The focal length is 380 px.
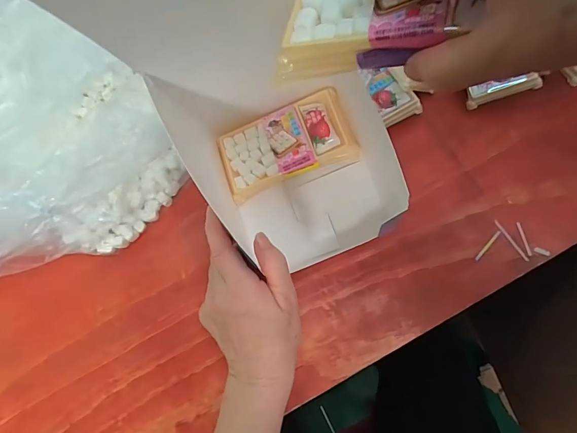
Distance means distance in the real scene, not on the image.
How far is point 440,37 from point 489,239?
0.935 feet

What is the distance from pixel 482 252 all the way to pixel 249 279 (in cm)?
25.8

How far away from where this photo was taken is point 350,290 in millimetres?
388

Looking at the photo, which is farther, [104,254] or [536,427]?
[536,427]

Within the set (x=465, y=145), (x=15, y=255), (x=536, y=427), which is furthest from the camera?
(x=536, y=427)

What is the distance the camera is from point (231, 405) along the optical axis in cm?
30.9

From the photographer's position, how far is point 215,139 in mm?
412

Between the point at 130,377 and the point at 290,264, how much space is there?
18.9cm

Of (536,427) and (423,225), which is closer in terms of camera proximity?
(423,225)

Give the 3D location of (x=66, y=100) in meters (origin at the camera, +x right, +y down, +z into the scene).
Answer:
(-0.230, -0.121, 0.389)

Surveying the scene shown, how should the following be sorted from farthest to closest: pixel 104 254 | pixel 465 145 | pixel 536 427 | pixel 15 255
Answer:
pixel 536 427 > pixel 465 145 > pixel 104 254 > pixel 15 255

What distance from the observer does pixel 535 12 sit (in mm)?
138

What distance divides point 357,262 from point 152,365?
22.8 centimetres

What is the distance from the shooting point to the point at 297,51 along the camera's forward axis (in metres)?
0.22

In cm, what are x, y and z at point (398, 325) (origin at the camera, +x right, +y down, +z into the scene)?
(11.0, 10.9, 37.7)

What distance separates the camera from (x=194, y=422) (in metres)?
0.35

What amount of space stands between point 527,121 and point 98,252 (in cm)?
51.2

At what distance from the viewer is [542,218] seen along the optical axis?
0.42 m

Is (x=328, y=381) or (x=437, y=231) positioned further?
(x=437, y=231)

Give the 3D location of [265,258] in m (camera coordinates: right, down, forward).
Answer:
(-0.019, 0.035, 0.310)

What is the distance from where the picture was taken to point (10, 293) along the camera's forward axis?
394 mm

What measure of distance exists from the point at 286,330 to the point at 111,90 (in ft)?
1.03

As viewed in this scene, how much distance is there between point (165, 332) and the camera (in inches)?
14.73
